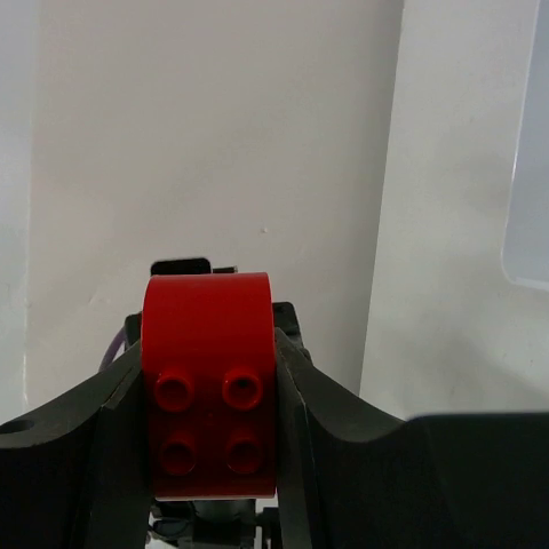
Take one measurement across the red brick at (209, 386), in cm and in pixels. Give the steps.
True size ≈ 5.7 cm
Edge pixels: (205, 274), (213, 498)
Size in pixels = √((213 − 205)² + (498 − 274)²) = 224 px
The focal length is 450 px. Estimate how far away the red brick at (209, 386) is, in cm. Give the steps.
Depth = focal length × true size ÷ size in pixels = 450 × 5.7 ÷ 224 = 11.5 cm
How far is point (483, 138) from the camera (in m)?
0.374
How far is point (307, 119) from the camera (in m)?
0.704
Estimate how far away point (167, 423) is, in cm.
10.9
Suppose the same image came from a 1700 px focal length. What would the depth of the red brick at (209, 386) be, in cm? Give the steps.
Depth = focal length × true size ÷ size in pixels = 1700 × 5.7 ÷ 224 = 43.3 cm
